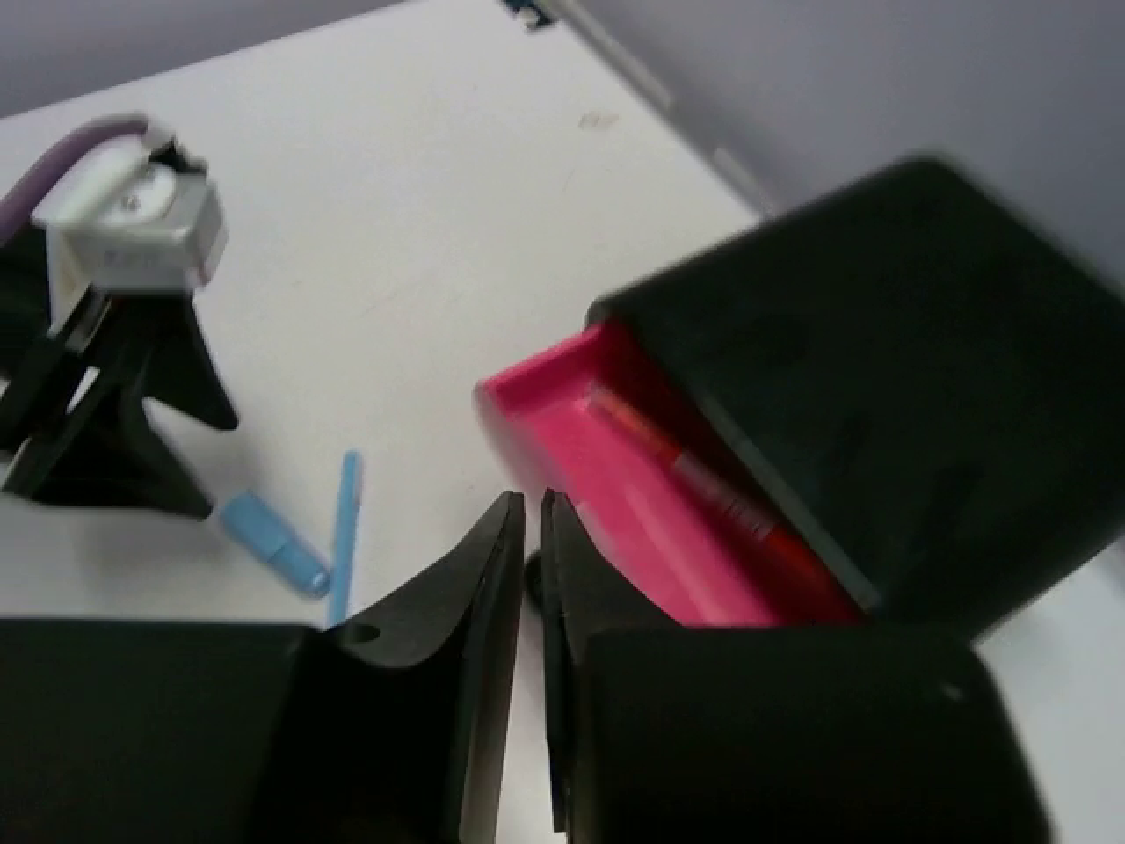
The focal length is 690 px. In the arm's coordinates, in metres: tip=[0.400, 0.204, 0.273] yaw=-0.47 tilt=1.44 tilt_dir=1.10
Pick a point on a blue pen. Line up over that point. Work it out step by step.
Blue pen: at (354, 470)
Going straight down, the gripper lands at: (550, 715)
Offset right in the image ≈ -0.127 m
Offset up in the image ≈ 0.142 m
Image right, in the arm's axes = (cos(yaw), sin(yaw)) = (cos(-0.47), sin(-0.47)) = (0.892, -0.453)
Image up, in the arm's axes = (-sin(yaw), cos(yaw)) = (0.453, 0.892)
Move = offset right * image right + offset up * image up = -0.127 * (0.892, -0.453) + 0.142 * (0.453, 0.892) = (-0.049, 0.184) m
New position = tip + move = (0.400, 0.204) + (-0.049, 0.184) = (0.351, 0.388) m
Length of the move = sqrt((-0.049)^2 + 0.184^2) = 0.190 m
Lined up before the move (within 0.02 m)? 0.190 >= 0.02, so no
